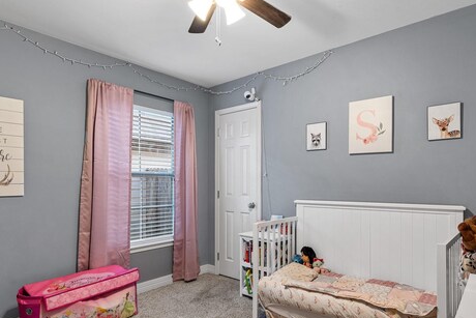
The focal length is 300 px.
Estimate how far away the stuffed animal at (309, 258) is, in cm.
284.0
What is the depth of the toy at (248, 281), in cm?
308.6
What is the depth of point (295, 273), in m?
2.529
